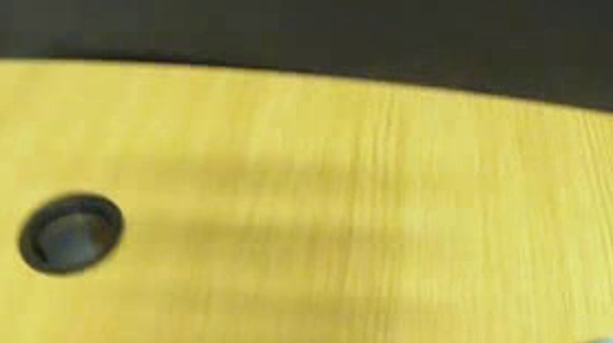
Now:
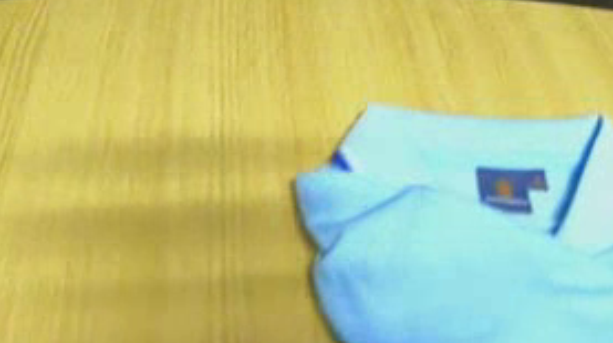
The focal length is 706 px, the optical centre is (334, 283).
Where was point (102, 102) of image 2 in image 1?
[494, 238]
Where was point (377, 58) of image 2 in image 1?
out of view
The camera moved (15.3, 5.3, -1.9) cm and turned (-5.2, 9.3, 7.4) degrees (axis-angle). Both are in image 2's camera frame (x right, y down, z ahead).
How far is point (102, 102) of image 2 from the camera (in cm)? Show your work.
In image 1: (494, 238)
Lens distortion: too large to triangulate
Depth ~ 38.4 cm
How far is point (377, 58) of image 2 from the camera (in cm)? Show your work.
In image 1: out of view, so can't triangulate
Depth ~ 42.3 cm
